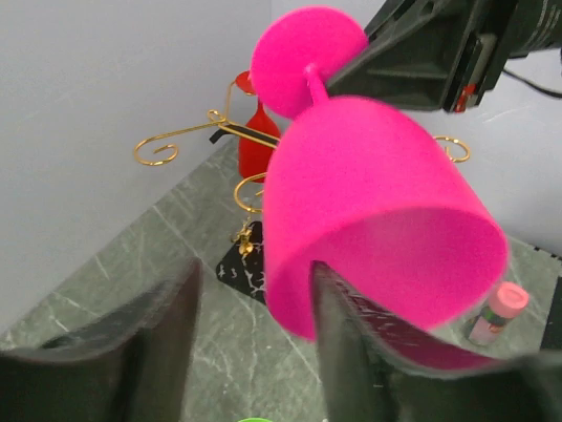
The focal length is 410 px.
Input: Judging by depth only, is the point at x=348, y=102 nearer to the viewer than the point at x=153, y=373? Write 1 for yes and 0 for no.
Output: 0
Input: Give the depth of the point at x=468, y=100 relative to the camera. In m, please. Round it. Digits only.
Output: 0.26
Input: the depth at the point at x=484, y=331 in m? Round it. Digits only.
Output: 0.62
